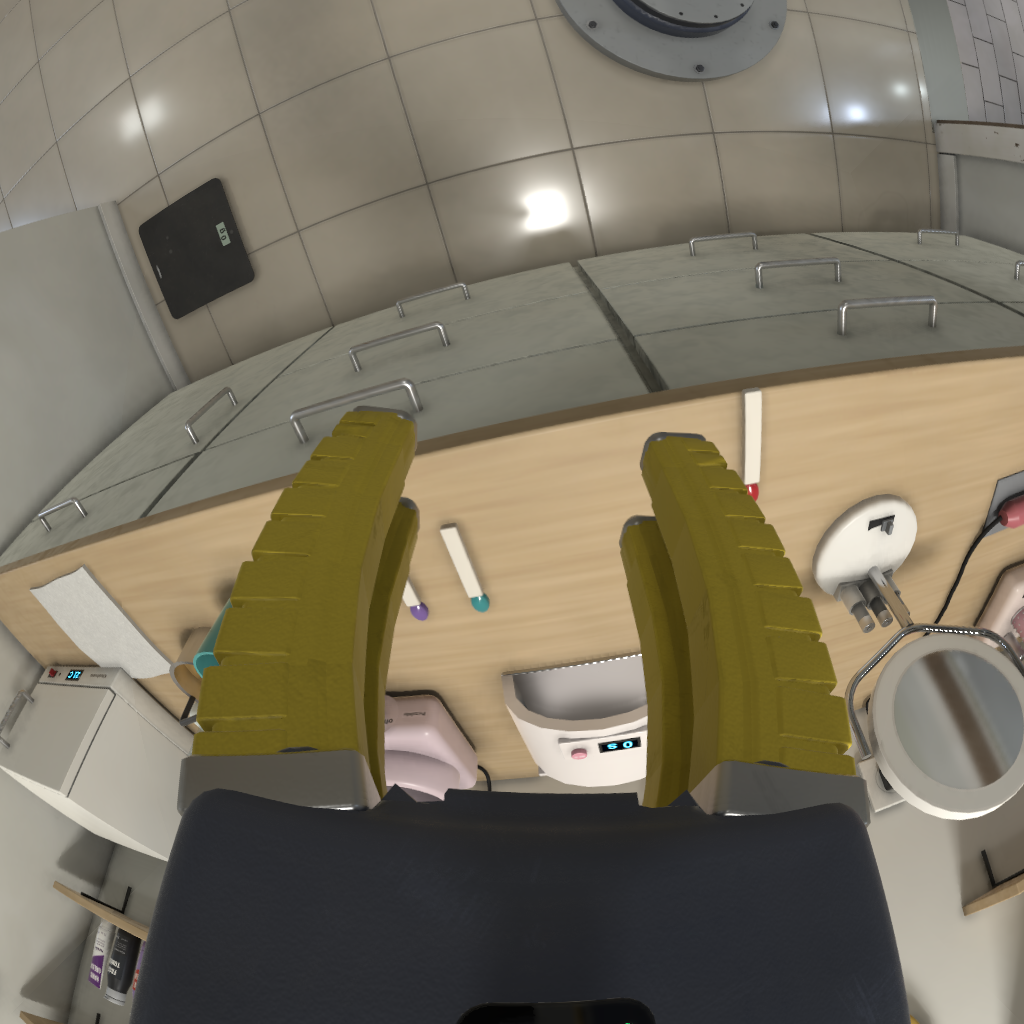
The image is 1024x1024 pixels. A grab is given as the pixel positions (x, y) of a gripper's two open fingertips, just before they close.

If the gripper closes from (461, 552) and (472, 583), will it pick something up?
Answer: No

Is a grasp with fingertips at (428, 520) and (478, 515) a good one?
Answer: No

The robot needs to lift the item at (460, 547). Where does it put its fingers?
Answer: [[447, 571], [487, 565]]

